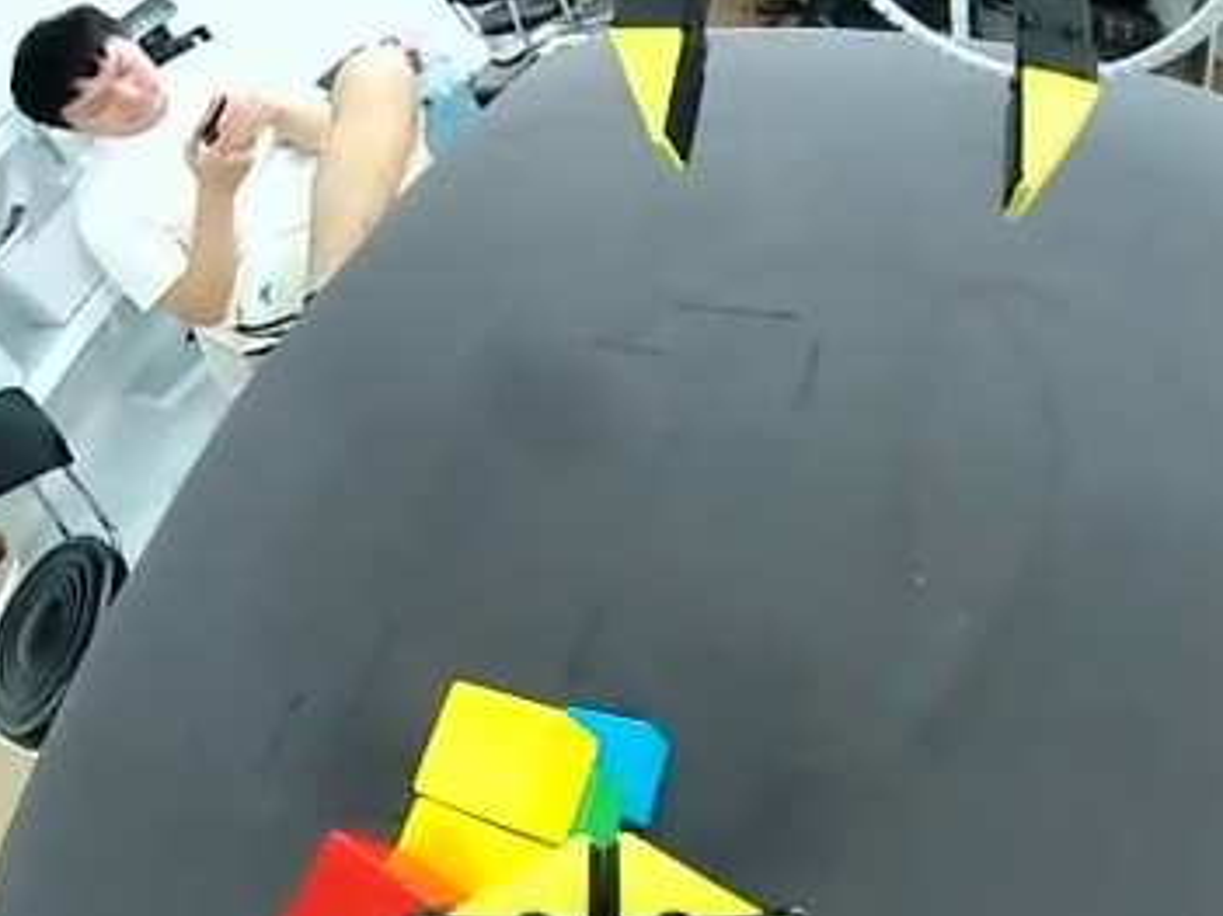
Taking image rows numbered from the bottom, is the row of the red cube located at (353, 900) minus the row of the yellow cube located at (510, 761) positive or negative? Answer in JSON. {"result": "negative"}
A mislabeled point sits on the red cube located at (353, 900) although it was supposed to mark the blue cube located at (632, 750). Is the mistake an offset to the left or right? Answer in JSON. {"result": "left"}
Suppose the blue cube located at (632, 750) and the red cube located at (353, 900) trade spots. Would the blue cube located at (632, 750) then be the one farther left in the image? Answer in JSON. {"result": "yes"}
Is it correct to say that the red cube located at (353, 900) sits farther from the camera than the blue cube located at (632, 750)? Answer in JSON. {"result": "no"}
